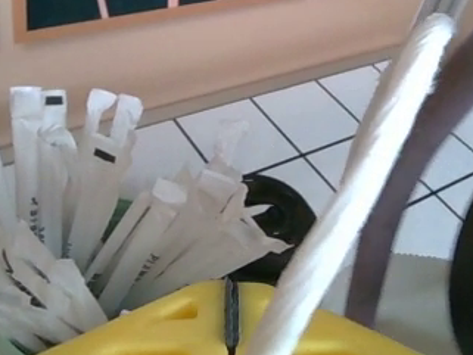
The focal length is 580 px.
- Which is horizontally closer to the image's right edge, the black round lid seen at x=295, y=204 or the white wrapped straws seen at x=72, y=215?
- the black round lid
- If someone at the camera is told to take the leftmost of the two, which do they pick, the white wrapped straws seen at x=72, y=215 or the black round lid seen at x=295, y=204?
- the white wrapped straws
